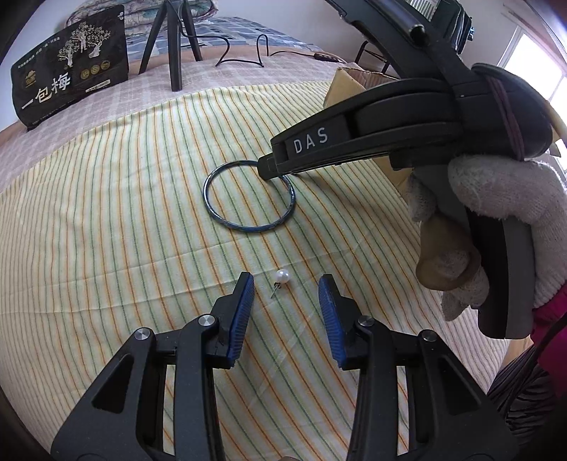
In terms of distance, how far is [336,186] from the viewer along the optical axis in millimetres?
185

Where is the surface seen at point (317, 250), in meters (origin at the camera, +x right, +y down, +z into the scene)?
(0.023, 0.018, 0.148)

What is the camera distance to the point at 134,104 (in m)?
0.195

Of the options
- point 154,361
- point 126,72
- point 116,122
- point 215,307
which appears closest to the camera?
point 154,361

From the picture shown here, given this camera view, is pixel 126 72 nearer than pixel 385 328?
No

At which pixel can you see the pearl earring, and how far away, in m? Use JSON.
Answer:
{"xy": [282, 276], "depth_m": 0.129}

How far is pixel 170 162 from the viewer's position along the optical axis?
0.520 feet

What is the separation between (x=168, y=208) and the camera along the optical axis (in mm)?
138

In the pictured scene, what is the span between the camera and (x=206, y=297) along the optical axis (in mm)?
115

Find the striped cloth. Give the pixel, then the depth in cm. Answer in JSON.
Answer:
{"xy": [142, 213], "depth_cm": 13.1}

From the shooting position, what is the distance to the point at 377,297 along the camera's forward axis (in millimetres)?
141

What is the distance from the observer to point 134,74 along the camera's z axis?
0.247 metres

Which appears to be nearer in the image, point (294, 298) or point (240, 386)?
point (240, 386)

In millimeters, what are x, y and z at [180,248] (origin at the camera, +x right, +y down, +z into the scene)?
(-65, 15, 126)

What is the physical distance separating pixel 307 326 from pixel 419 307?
0.325ft

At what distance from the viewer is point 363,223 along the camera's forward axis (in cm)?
17.1

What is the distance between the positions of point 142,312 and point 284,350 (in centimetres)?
8.6

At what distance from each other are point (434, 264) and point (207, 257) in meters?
0.124

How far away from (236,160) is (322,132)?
0.114 meters

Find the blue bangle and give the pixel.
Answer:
[248, 195]
